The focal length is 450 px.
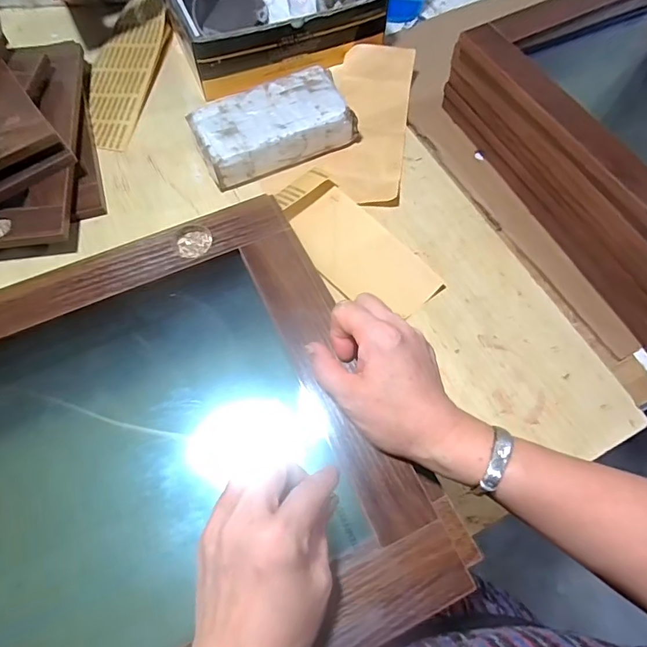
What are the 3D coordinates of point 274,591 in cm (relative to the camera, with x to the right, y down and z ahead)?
(-2.5, 13.4, 22.7)

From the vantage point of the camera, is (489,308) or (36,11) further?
(36,11)

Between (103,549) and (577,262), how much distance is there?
2.237 ft

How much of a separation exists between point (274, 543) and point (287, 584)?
0.067 ft

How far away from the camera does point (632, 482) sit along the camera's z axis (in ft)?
0.892

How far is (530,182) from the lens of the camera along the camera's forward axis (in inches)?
24.03

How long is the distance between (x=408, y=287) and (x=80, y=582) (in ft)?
1.642

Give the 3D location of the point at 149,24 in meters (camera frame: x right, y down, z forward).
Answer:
(-0.279, -0.479, 0.727)

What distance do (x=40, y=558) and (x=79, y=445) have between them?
117mm

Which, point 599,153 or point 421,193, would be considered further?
point 421,193

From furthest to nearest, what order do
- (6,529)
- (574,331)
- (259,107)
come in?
(259,107) → (574,331) → (6,529)

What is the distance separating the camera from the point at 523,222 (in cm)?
62.4

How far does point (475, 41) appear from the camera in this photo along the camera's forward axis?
57.3 centimetres

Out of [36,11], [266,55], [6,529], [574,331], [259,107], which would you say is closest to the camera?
[6,529]

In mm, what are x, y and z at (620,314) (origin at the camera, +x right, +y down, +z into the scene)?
(371, -11, 567)

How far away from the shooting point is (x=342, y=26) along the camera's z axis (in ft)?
2.235

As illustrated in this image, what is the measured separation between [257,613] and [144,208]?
0.536 m

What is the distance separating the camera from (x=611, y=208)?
19.88 inches

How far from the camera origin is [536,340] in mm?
540

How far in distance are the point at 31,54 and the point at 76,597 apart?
2.309 ft

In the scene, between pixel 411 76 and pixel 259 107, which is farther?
pixel 411 76

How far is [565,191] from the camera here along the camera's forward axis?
559 mm

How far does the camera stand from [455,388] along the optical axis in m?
0.523
